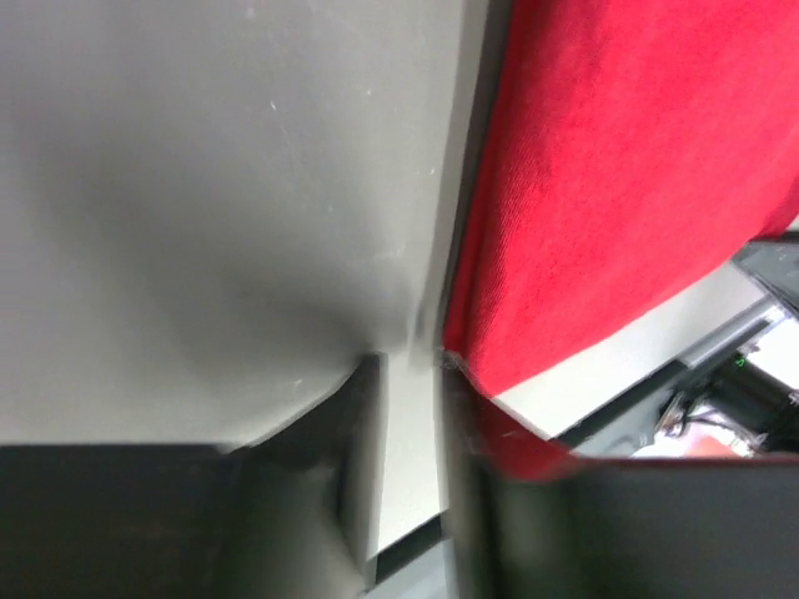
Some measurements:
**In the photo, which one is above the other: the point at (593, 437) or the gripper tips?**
In the photo, the gripper tips are above the point at (593, 437).

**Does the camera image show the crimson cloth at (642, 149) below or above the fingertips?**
The crimson cloth at (642, 149) appears above the fingertips in the camera image.

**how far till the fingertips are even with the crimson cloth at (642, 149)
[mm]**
Something like 54 mm.

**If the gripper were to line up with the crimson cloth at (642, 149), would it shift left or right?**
I'm going with right.

